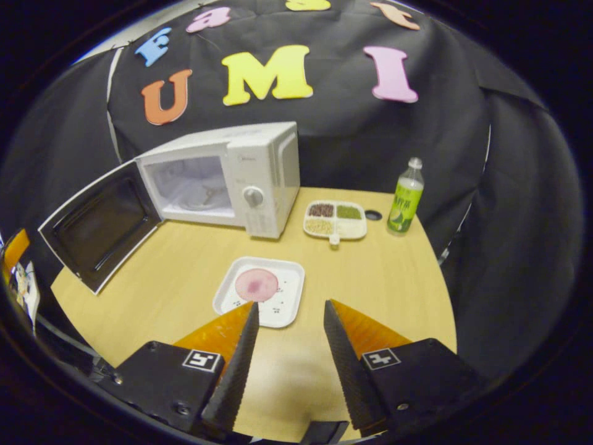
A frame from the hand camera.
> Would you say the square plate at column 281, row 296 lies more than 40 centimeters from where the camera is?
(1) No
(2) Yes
1
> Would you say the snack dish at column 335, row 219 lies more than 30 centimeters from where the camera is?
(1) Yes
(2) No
1
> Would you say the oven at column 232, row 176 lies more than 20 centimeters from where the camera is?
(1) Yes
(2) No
1
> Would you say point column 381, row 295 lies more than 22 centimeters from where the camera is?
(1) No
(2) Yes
2
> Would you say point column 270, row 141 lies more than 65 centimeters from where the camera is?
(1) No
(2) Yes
1
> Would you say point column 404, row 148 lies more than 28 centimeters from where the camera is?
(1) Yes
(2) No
1
